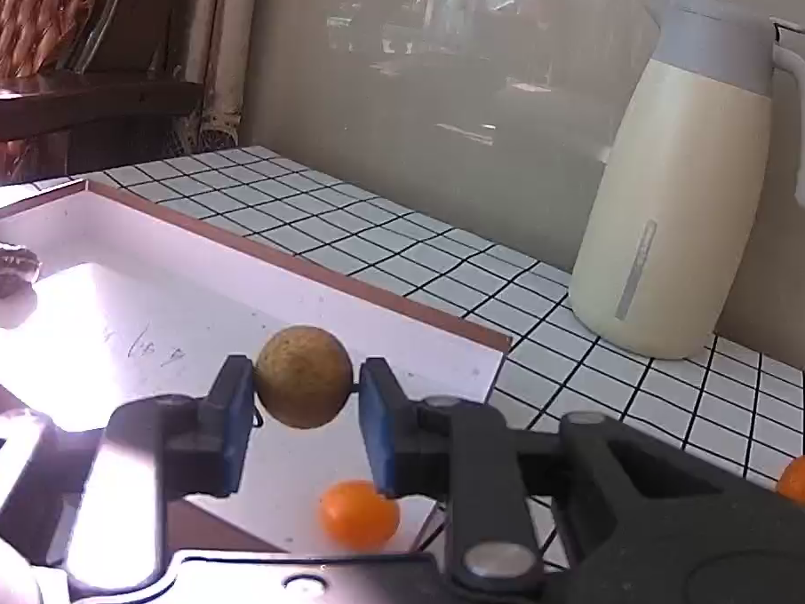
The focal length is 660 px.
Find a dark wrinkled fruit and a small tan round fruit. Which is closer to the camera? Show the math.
Dark wrinkled fruit: at (6, 268), depth ≈ 38.7 cm
Small tan round fruit: at (304, 377), depth ≈ 13.5 cm
Compare the depths: 13.5 < 38.7
Answer: small tan round fruit
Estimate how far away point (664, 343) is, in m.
0.450
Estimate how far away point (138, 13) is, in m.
0.756
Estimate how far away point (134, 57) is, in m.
0.774
